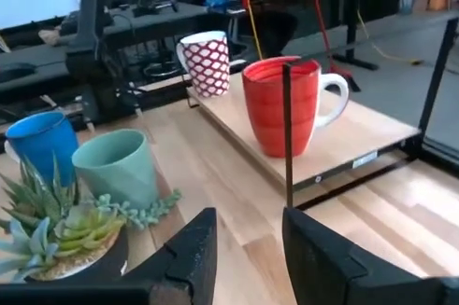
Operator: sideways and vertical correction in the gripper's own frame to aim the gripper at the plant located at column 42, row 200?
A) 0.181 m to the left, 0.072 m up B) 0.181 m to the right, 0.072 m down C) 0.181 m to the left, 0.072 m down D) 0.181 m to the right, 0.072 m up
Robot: C
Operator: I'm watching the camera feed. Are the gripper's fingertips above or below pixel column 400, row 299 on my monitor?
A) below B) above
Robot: B
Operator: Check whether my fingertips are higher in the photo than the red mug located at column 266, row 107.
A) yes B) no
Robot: B
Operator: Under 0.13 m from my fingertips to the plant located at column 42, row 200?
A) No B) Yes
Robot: A
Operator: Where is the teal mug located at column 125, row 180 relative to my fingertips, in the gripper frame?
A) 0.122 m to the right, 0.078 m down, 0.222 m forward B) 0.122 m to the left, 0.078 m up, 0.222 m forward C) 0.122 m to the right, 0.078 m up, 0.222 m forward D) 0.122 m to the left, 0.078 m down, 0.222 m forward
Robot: D
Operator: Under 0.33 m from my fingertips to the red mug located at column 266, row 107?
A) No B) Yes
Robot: B
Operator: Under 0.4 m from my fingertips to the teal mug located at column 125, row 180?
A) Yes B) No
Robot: A
